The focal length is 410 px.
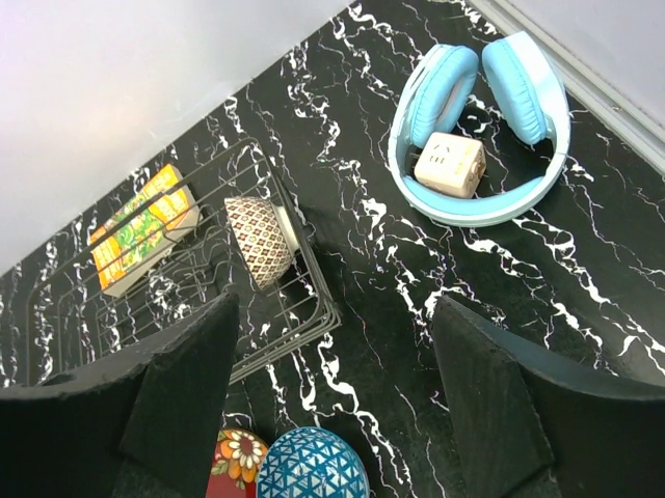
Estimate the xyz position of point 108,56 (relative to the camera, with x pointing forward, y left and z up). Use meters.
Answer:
(0.578, 0.328, 0.284)

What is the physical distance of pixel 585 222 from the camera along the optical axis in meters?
0.410

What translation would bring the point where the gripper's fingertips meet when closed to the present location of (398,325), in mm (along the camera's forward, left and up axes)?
(306, -71, -61)

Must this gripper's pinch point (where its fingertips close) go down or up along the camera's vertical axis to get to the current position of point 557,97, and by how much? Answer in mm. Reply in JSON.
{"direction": "up", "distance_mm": 170}

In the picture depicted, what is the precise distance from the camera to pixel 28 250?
799mm

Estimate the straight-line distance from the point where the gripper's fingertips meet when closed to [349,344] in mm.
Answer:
333

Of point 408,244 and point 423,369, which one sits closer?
point 423,369

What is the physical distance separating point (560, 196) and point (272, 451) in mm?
399

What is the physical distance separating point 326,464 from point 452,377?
31.9 cm

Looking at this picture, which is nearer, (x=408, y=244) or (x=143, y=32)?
(x=408, y=244)

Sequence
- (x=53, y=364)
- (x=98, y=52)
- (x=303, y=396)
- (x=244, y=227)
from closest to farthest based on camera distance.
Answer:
(x=244, y=227)
(x=303, y=396)
(x=98, y=52)
(x=53, y=364)

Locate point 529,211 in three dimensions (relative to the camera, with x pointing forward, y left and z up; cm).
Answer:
(43.6, -20.8, 4.6)

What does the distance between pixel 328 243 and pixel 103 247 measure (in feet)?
1.336

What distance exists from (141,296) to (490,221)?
52.2cm

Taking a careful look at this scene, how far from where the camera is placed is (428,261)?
1.522ft

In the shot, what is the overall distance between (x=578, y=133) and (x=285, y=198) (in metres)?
0.354

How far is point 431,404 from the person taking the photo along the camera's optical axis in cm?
41.5

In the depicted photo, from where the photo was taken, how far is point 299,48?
673 millimetres

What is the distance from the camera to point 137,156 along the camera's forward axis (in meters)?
0.730

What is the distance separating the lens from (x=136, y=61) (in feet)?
1.968

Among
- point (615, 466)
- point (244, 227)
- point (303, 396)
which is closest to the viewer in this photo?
point (615, 466)

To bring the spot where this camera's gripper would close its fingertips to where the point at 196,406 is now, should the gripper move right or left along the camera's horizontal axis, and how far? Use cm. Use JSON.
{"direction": "left", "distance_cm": 3.5}

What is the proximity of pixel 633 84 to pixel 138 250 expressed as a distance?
687 millimetres

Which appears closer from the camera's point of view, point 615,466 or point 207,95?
point 615,466

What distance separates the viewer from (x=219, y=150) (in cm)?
67.0

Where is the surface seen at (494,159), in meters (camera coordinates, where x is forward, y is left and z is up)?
(0.471, -0.183, 0.110)

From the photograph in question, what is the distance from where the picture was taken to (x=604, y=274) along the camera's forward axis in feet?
1.275
